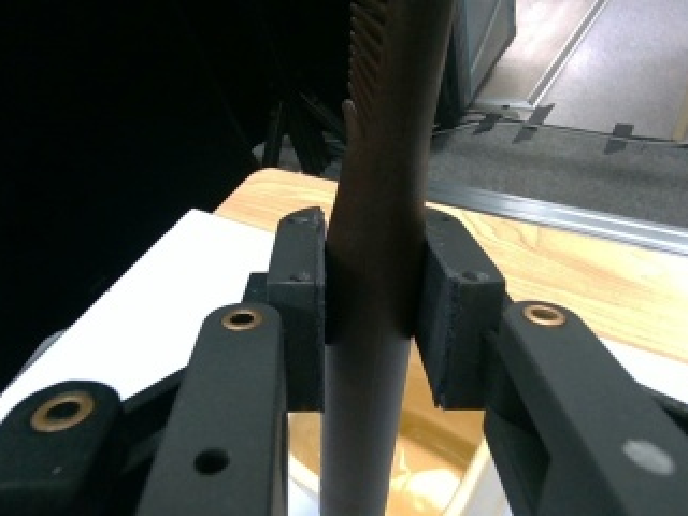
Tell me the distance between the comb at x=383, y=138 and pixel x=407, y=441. Between the comb at x=383, y=138 and pixel x=407, y=441, the distance is 24.9 centimeters.
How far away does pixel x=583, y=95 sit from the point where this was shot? Pixel x=583, y=95 sits 158.1 centimeters from the camera.
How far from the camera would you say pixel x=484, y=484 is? In this image, the depth of pixel x=484, y=484 is roughly 17.0 centimeters.
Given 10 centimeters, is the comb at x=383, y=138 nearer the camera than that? yes
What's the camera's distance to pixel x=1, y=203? In this image, the depth of pixel x=1, y=203 is roughly 78.8 centimeters.
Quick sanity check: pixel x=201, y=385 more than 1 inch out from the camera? yes
